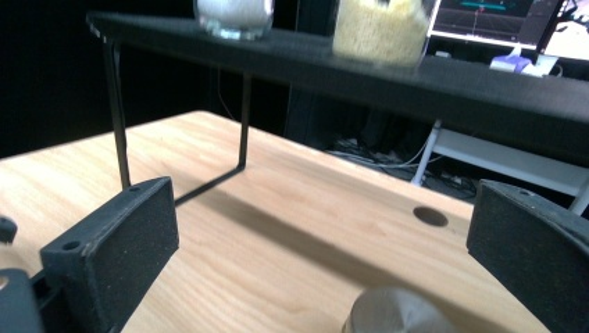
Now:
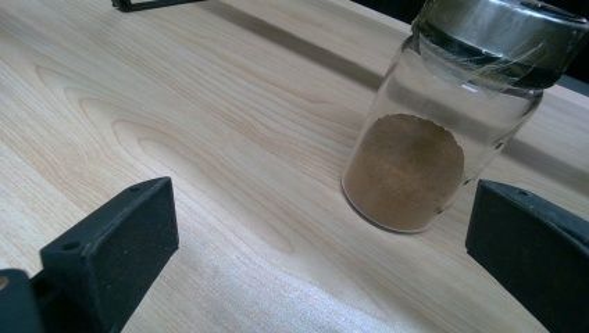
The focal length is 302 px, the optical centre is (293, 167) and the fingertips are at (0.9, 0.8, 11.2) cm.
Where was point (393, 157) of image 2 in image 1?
out of view
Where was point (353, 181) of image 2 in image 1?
out of view
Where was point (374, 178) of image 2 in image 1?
out of view
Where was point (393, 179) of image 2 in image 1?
out of view
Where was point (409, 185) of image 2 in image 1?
out of view
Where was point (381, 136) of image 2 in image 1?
out of view
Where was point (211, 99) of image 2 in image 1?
[204, 329]
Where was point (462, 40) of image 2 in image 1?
out of view
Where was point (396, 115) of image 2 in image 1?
out of view
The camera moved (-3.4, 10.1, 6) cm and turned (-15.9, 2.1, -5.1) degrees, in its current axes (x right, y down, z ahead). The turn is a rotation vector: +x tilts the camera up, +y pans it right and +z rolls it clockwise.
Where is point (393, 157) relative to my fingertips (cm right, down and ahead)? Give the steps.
In image 1: out of view, so can't triangulate
Depth by eye ≈ 13.4 cm
Right of the camera = (x - centre x) × depth / focal length = (393 - 293) × 13.4 / 302 = 4.4 cm
Down from the camera = (y - centre y) × depth / focal length = (157 - 167) × 13.4 / 302 = -0.4 cm
Offset = (right, down, depth) - fingertips = (4.4, -0.4, 13.4) - (0.9, 0.8, 11.2) = (3.5, -1.2, 2.2) cm
Between the fingers? no
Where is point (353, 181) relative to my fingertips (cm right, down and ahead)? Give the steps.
In image 1: out of view, so can't triangulate
Depth by eye ≈ 15.9 cm
Right of the camera = (x - centre x) × depth / focal length = (353 - 293) × 15.9 / 302 = 3.2 cm
Down from the camera = (y - centre y) × depth / focal length = (181 - 167) × 15.9 / 302 = 0.7 cm
Offset = (right, down, depth) - fingertips = (3.2, 0.7, 15.9) - (0.9, 0.8, 11.2) = (2.3, -0.1, 4.7) cm
Between the fingers? no
